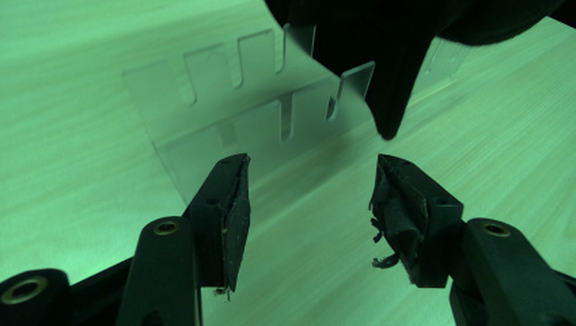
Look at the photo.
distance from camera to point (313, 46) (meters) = 0.246
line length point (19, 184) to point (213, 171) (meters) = 0.199
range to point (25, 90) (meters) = 0.257
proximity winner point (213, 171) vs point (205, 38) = point (213, 171)
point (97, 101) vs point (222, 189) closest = point (222, 189)
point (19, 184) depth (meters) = 0.204
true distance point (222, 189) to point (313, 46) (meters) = 0.199
